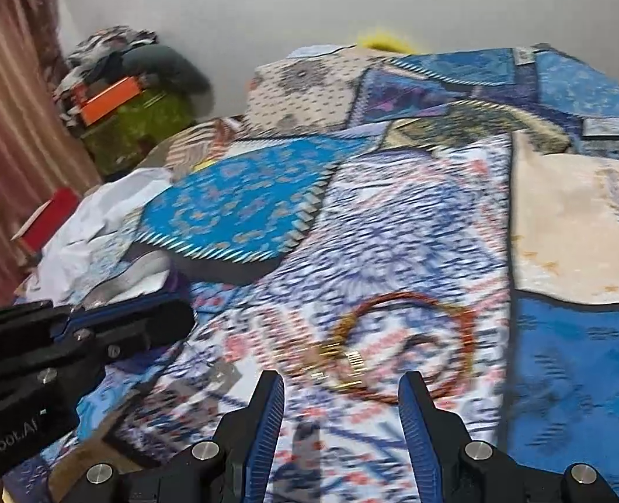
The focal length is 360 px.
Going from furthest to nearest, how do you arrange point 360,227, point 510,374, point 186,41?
point 186,41, point 360,227, point 510,374

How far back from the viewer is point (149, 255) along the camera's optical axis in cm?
28.8

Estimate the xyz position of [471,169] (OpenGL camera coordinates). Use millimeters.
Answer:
(109, 59, -225)

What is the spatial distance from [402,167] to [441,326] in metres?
0.188

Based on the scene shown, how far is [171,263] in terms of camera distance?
0.880 feet

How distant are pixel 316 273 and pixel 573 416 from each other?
14.4cm

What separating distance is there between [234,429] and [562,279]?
17.7cm

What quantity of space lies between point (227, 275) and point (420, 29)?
1.350 m

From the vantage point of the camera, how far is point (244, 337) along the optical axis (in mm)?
182

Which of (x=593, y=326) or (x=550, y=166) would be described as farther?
(x=550, y=166)

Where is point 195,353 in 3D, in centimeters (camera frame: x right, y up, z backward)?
(-6.4, -5.4, -18.6)

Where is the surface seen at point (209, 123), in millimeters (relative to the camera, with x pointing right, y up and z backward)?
(-324, 418, -1091)

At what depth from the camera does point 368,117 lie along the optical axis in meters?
0.596

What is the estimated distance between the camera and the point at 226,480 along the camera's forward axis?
64 millimetres

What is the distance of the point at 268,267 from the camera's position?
0.900 feet

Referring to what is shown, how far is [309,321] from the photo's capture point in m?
0.177

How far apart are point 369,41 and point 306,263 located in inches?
55.58

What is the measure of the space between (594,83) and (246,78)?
1480mm

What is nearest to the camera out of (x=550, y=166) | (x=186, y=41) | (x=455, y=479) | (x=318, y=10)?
(x=455, y=479)

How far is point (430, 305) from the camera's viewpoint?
0.162 metres

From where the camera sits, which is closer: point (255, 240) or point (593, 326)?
point (593, 326)

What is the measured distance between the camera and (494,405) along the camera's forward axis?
0.118 meters
